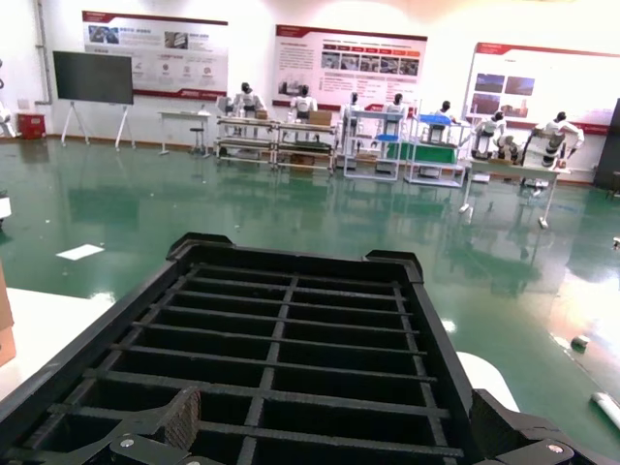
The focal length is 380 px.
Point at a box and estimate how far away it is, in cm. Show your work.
Pixel: (31, 125)
Edge pixels: (31, 113), (31, 139)
Size in pixels = 139 - 113 = 26 px
Physical size: about 44.2 cm
Depth = focal length * physical size / size in pixels = 380 * 44.2 / 26 = 646.0 cm
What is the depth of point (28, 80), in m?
6.237
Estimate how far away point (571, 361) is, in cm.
203.6
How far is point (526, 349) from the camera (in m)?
2.103
